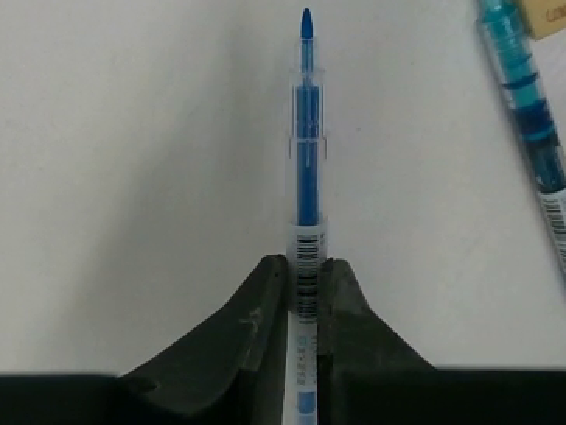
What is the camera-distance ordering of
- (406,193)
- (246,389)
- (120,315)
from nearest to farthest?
(246,389) < (406,193) < (120,315)

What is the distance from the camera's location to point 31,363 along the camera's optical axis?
0.196 meters

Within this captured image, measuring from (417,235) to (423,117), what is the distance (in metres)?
0.035

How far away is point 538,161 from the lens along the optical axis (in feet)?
0.506

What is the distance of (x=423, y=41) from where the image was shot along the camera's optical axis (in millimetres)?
148

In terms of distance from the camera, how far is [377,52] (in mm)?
150

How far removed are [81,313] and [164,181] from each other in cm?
5.2

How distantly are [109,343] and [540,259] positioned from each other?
13.2 cm

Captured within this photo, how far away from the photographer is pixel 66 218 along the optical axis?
17.3 centimetres

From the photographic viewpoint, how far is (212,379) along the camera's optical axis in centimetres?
7.7

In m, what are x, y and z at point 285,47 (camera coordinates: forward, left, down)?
(0.150, -0.001, -0.041)

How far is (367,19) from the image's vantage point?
147mm

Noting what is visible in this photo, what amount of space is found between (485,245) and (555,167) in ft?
0.100

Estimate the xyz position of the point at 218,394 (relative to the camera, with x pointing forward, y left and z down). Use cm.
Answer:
(6.6, 0.7, 1.9)

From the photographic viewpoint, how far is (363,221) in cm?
17.0

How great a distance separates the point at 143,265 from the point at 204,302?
21 mm

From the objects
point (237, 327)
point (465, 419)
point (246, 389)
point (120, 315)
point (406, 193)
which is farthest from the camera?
point (120, 315)

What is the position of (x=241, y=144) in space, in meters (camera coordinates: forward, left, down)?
(0.161, 0.011, -0.018)

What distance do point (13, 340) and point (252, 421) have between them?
5.40 inches

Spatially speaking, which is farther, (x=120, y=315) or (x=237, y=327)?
(x=120, y=315)

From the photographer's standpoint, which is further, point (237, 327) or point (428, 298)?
point (428, 298)

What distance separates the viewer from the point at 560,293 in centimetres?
17.7
